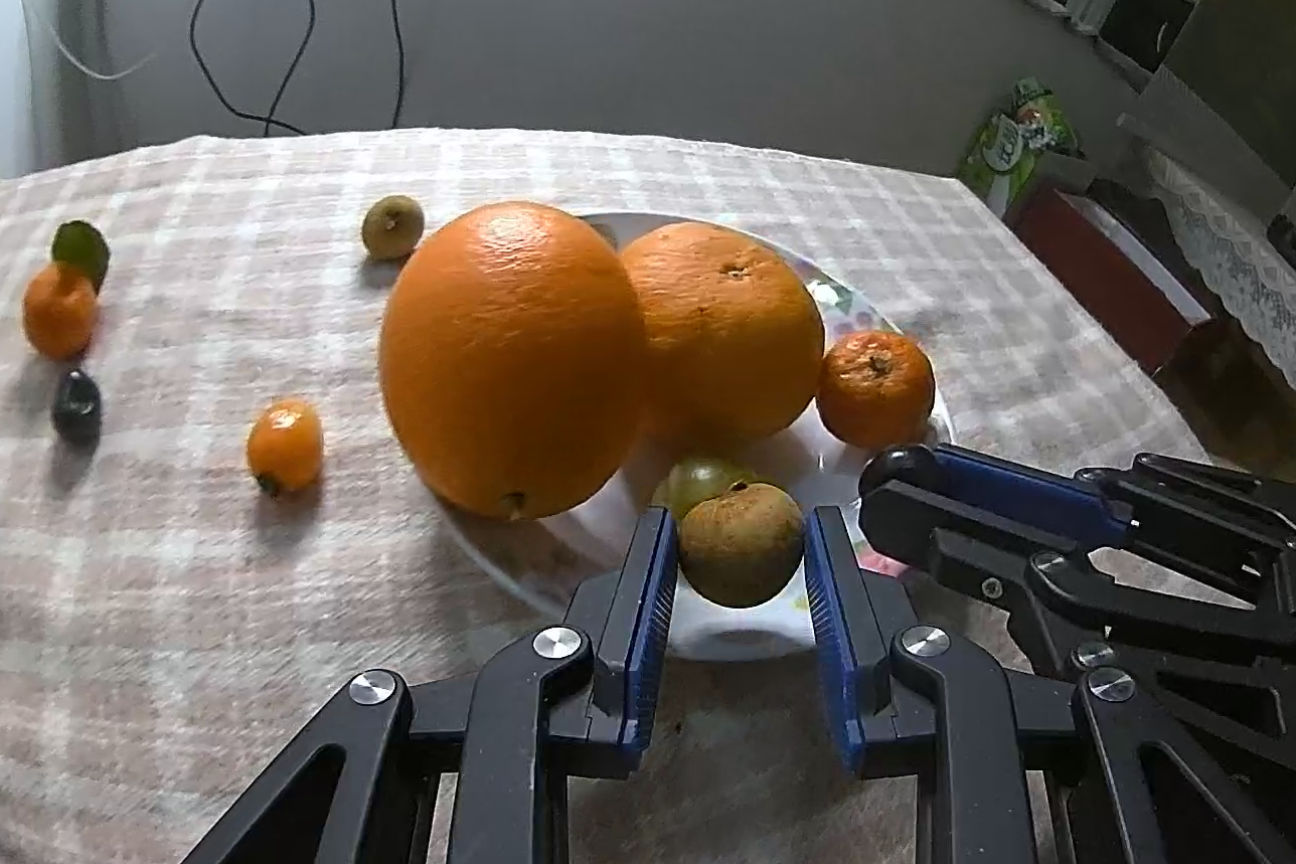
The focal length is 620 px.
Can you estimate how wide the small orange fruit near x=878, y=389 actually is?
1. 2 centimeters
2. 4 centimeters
2

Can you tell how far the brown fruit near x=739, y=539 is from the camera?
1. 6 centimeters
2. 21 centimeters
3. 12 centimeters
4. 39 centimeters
3

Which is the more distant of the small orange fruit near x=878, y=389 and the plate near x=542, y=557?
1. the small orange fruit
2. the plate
1

